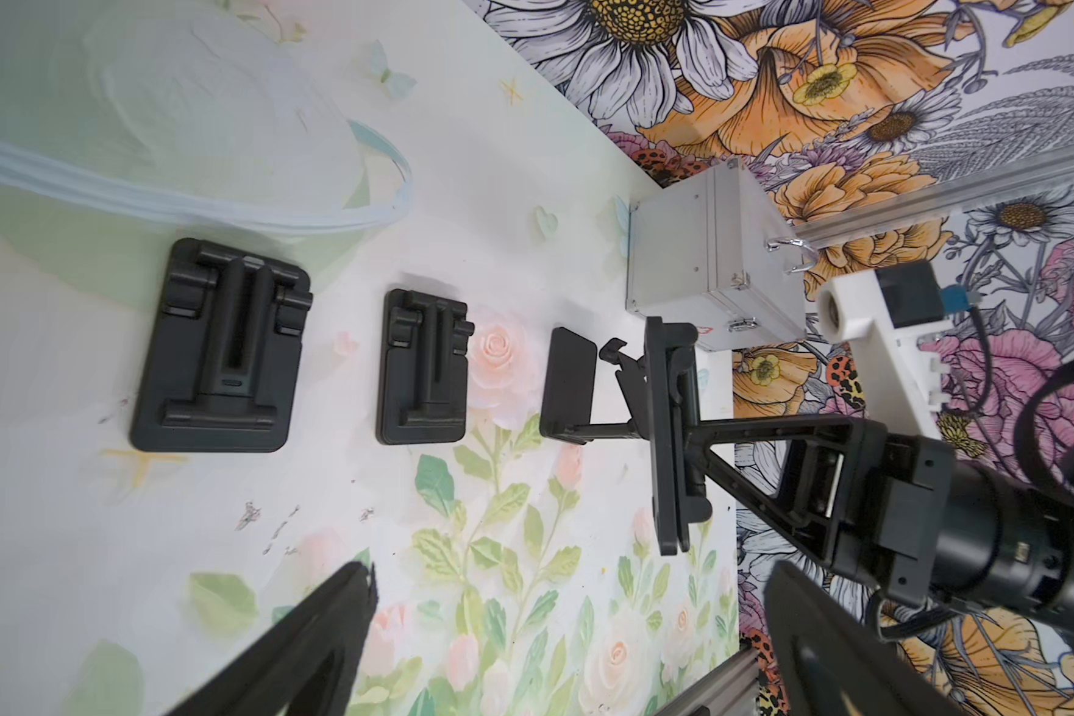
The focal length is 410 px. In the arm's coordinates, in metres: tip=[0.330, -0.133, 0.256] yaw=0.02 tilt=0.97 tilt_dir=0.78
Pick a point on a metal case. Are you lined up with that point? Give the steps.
Metal case: at (717, 267)
Going straight down, the gripper lands at: (293, 475)
Error right in the image ≈ 0.383 m
Error up in the image ≈ 0.197 m
Image right, in the arm's axes = (cos(yaw), sin(yaw)) = (cos(0.02), sin(0.02)) = (1.000, 0.020)
Image up, in the arm's axes = (-sin(yaw), cos(yaw)) = (-0.020, 1.000)
Move = error right × image right + error up × image up = 0.383 × (1.000, 0.020) + 0.197 × (-0.020, 1.000) = (0.379, 0.205) m
Target = tip + move = (0.330, -0.133) + (0.379, 0.205) = (0.709, 0.072) m
Distance to move = √(0.379² + 0.205²) = 0.431 m
Lined up (within 0.02 m)? 0.431 ≥ 0.02, so no
